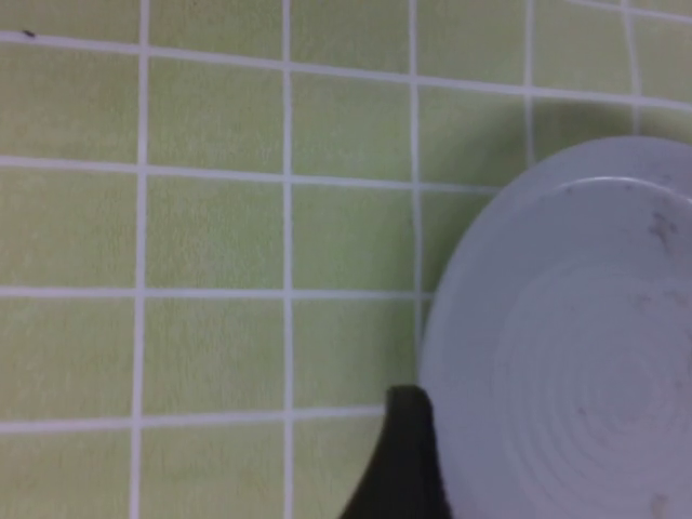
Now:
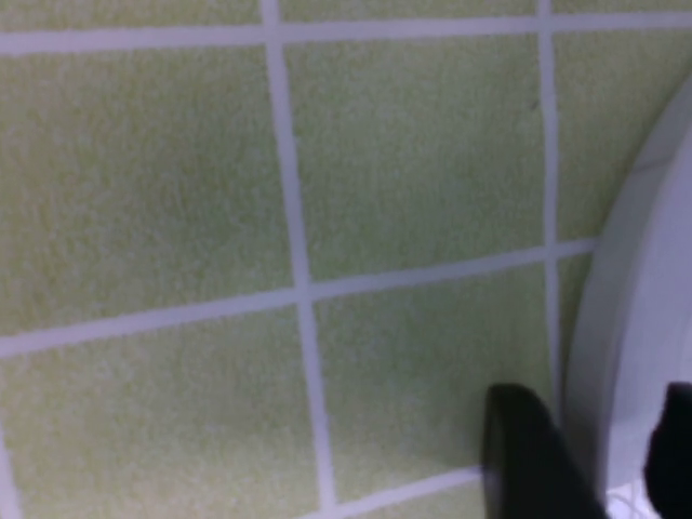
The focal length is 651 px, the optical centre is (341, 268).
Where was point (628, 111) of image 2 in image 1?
[461, 233]
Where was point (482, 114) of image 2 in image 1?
[381, 223]
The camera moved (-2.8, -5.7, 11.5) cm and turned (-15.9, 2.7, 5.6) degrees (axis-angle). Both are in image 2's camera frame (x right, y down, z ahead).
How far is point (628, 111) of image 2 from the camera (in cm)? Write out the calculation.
Match in image 1: (461, 233)
Lens distortion: small
With the camera's turn undone = (461, 233) rotated by (15.9, -2.7, -5.6) degrees = (422, 34)
Parallax in x = 422 - 628 = -206 px
Pixels from centre = 422 - 341 = 81 px
Depth = (focal length × move right - pixels from centre × move ahead) / parallax = (651 × (-2.8) - 81 × 11.5) / (-206) = (-1822.8 - 931.5) / (-206) = -2754.3 / (-206) = 13.4 cm
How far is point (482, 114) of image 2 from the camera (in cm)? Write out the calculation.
Match in image 1: (381, 223)
Lens distortion: small
With the camera's turn undone = (381, 223) rotated by (15.9, -2.7, -5.6) degrees = (338, 31)
Parallax in x = 338 - 482 = -144 px
Pixels from centre = 338 - 341 = -3 px
Depth = (focal length × move right - pixels from centre × move ahead) / parallax = (651 × (-2.8) - (-3) × 11.5) / (-144) = (-1822.8 - (-34.5)) / (-144) = -1788.3 / (-144) = 12.4 cm
